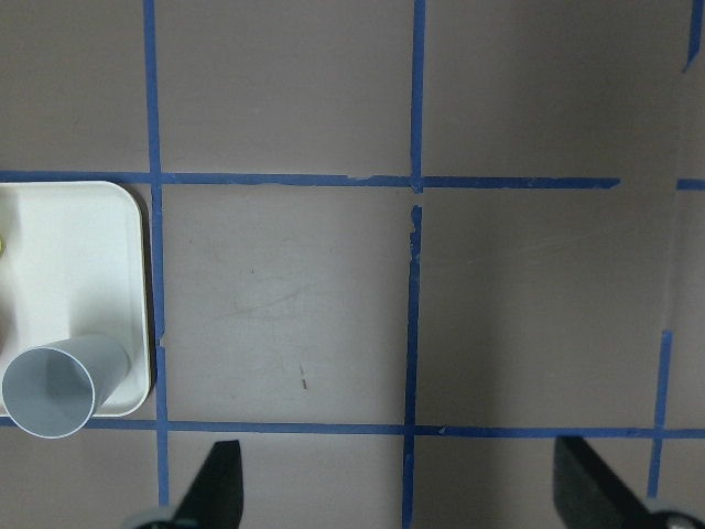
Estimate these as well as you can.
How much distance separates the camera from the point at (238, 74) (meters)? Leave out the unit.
0.460
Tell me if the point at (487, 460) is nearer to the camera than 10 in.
No.
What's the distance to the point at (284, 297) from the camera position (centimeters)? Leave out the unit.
48.4
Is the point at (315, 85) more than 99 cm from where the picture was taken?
No.
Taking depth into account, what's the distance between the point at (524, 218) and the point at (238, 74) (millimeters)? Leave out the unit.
292
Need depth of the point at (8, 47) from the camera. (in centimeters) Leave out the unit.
45.9
